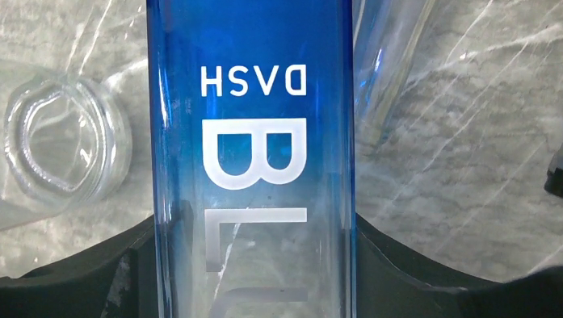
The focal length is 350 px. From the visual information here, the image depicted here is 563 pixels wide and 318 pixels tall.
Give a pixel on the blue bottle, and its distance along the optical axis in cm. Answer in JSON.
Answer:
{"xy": [249, 135], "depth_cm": 10.0}

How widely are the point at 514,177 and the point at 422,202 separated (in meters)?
0.045

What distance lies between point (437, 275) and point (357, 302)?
37 millimetres

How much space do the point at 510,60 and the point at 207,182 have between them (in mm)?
160

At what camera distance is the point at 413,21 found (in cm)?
18.2

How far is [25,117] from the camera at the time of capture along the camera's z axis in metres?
0.248

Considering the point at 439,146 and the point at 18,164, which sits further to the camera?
the point at 18,164

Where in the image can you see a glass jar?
(47, 135)

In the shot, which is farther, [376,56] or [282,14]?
[376,56]

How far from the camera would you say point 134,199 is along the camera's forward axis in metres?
0.231

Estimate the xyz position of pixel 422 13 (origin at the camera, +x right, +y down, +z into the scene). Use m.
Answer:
(0.071, -0.074, 0.180)

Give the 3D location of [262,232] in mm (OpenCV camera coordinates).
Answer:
(-5, 21, 101)

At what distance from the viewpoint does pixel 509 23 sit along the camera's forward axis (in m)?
0.171

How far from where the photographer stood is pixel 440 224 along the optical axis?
0.186 m

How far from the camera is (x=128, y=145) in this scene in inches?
9.01

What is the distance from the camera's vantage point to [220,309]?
0.334 feet

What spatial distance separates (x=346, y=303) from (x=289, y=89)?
0.064 metres

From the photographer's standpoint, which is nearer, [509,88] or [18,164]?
[509,88]

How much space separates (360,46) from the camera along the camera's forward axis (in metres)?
0.189
